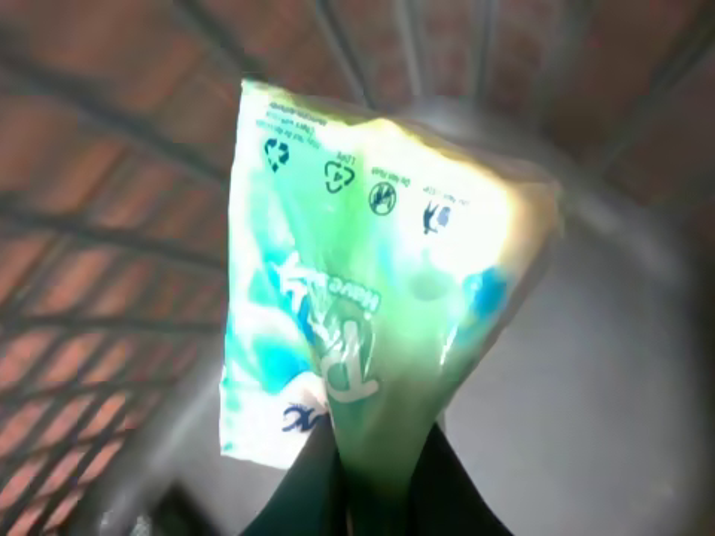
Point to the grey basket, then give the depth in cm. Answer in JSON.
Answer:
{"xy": [82, 224], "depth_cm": 14.6}

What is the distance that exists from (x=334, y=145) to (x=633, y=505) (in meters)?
0.23

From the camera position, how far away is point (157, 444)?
270 millimetres

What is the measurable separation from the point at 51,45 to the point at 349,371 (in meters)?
0.10

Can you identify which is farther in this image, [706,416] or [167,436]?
[167,436]

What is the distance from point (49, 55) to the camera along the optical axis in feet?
0.35

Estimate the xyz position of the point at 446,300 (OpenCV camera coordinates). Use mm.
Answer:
(13, 5, 69)

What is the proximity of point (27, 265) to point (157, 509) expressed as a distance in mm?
184

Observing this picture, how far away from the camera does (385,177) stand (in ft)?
0.24

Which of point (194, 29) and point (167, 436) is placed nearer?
point (194, 29)

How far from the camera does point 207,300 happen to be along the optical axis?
0.23m

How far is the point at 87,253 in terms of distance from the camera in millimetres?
156

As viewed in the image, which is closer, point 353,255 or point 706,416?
point 353,255

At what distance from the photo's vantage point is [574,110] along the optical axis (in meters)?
0.19

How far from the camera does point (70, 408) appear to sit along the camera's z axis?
7.99 inches

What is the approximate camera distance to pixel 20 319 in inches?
5.97

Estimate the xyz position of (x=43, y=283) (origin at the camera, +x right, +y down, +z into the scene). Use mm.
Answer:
(-96, 5, 150)

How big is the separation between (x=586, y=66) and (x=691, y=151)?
1.85 inches
